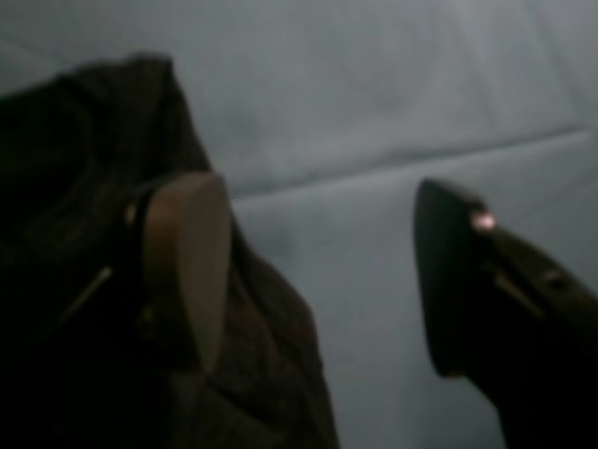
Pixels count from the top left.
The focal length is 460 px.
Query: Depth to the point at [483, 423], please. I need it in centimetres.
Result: 23.5 cm
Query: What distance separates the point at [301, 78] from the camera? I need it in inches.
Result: 11.4 in
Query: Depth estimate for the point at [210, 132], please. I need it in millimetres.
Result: 265 mm
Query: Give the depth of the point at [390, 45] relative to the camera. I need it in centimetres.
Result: 31.0 cm
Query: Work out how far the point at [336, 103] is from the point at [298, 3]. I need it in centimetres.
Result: 7.7 cm
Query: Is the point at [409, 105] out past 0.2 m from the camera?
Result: yes
